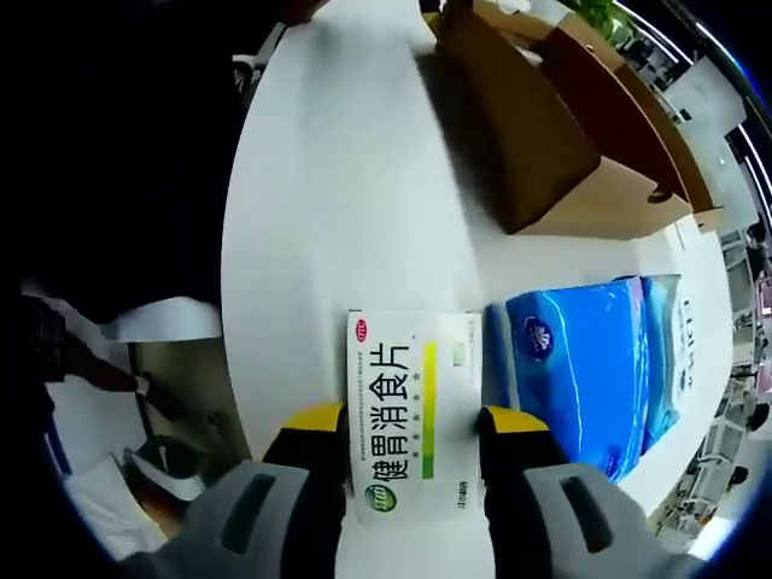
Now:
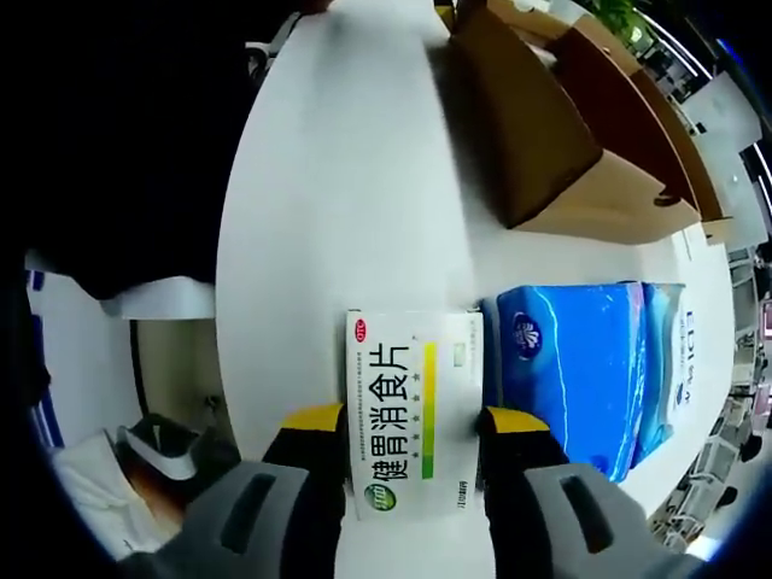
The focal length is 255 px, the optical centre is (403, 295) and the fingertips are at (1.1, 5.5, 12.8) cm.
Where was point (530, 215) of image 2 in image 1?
[531, 220]
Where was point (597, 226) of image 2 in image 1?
[594, 224]
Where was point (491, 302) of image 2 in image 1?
[500, 306]
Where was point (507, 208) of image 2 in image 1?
[508, 213]
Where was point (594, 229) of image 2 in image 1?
[592, 229]
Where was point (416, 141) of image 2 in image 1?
[413, 149]
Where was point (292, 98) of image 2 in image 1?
[285, 107]
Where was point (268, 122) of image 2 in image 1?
[263, 131]
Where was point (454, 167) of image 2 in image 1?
[451, 172]
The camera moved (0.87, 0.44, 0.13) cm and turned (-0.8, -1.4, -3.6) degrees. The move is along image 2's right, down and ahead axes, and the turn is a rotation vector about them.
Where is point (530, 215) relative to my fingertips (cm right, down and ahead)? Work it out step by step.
Same point in image 1: (531, 220)
Lens distortion: too large to triangulate
Depth: about 13.3 cm
Right of the camera: about 7.5 cm
Down from the camera: about -4.8 cm
From the fingertips = (right, down, depth) - fingertips = (7.5, -4.8, 13.3) - (1.1, 5.5, 12.8) = (6.4, -10.3, 0.5) cm
If I closed now, would that point be between the fingertips? no
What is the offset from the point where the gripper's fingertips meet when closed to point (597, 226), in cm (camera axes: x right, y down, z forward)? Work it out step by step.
Same point in image 1: (594, 224)
Lens distortion: too large to triangulate
Depth: about 13.8 cm
Right of the camera: about 13.9 cm
Down from the camera: about -5.0 cm
From the fingertips = (right, down, depth) - fingertips = (13.9, -5.0, 13.8) - (1.1, 5.5, 12.8) = (12.8, -10.5, 1.0) cm
If I closed now, would that point be between the fingertips? no
